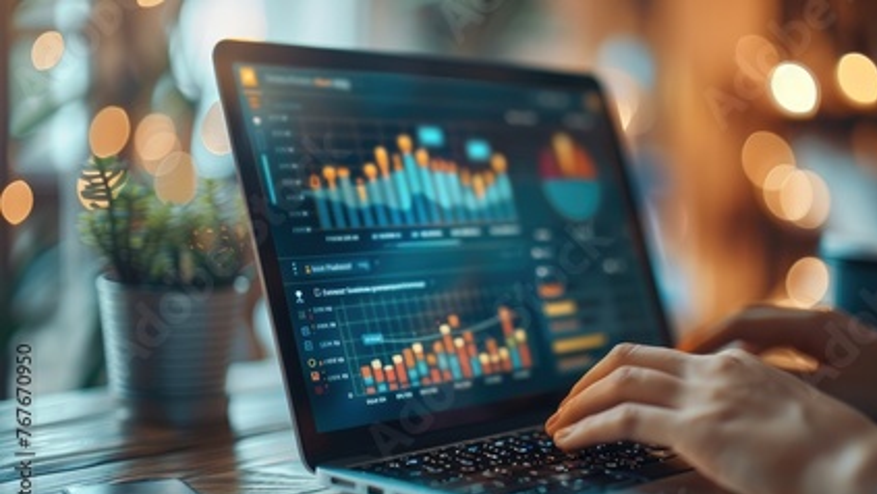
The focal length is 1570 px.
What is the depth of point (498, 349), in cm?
103.4
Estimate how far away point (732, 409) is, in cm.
82.8
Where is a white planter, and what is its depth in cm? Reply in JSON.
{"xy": [168, 351], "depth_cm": 102.0}
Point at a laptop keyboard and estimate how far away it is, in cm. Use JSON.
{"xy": [531, 468], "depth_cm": 86.9}
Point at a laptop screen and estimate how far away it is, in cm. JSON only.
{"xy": [442, 237], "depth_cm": 102.6}
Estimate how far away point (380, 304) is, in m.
0.971
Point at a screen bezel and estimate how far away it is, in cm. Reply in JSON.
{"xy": [276, 287], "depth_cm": 92.3}
